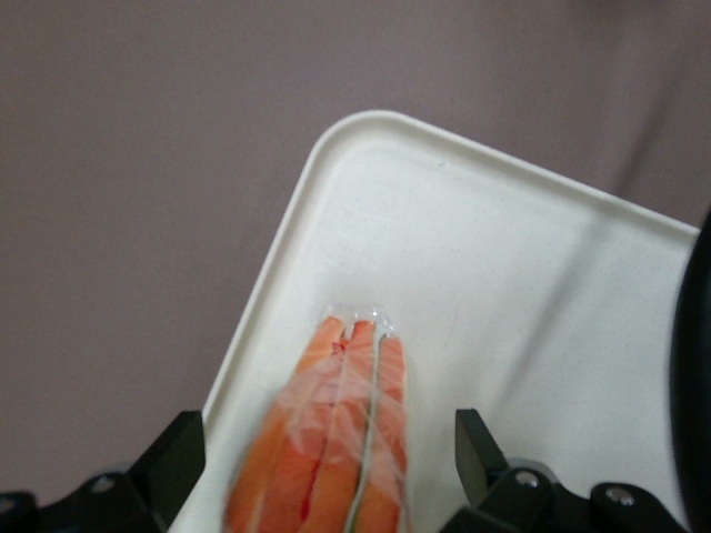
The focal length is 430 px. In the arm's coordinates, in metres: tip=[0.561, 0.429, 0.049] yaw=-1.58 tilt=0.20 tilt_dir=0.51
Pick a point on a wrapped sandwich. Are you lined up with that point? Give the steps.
Wrapped sandwich: at (344, 445)
Going straight down, the gripper lands at: (333, 414)
Gap right in the image: about 0.005 m
Gap up in the image: about -0.009 m
Image right, in the arm's axes = (cos(yaw), sin(yaw)) = (cos(-1.58), sin(-1.58)) = (-0.009, -1.000)
Image up, in the arm's axes = (-sin(yaw), cos(yaw)) = (1.000, -0.009)
Move = gap right * image right + gap up * image up = 0.005 * (-0.009, -1.000) + (-0.009) * (1.000, -0.009) = (-0.009, -0.005) m
New position = tip + move = (0.561, 0.429) + (-0.009, -0.005) = (0.552, 0.424) m
Length of the move = sqrt((-0.009)^2 + (-0.005)^2) = 0.010 m
Lined up (within 0.02 m)? 0.010 < 0.02, so yes
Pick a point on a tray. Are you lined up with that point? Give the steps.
Tray: at (521, 279)
Going straight down, the gripper lands at: (333, 414)
Gap right in the image: about 0.082 m
Gap up in the image: about 0.048 m
Image right, in the arm's axes = (cos(yaw), sin(yaw)) = (cos(-1.58), sin(-1.58)) = (-0.009, -1.000)
Image up, in the arm's axes = (-sin(yaw), cos(yaw)) = (1.000, -0.009)
Move = gap right * image right + gap up * image up = 0.082 * (-0.009, -1.000) + 0.048 * (1.000, -0.009) = (0.047, -0.082) m
New position = tip + move = (0.561, 0.429) + (0.047, -0.082) = (0.608, 0.347) m
Length of the move = sqrt(0.047^2 + (-0.082)^2) = 0.095 m
Lined up (within 0.02 m)? 0.095 >= 0.02, so no
